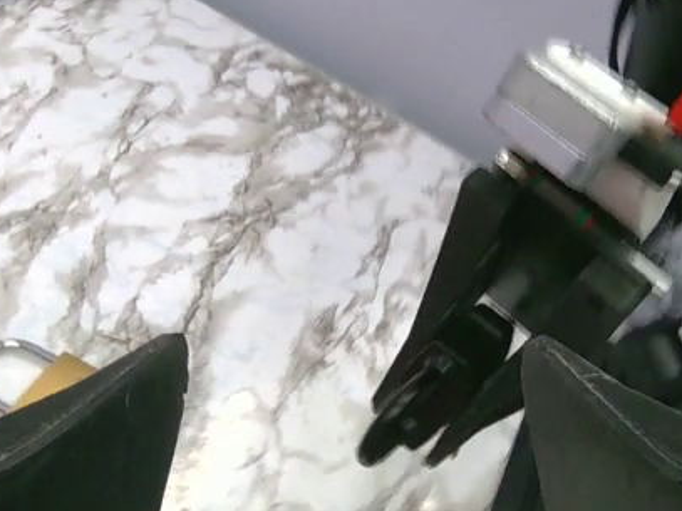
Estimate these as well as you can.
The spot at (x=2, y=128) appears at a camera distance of 65 centimeters.
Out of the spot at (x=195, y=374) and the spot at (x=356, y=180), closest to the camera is the spot at (x=195, y=374).
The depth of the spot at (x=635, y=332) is 55 centimeters.
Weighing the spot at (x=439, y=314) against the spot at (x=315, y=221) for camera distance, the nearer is the spot at (x=439, y=314).
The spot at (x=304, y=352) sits 59 centimeters from the camera.
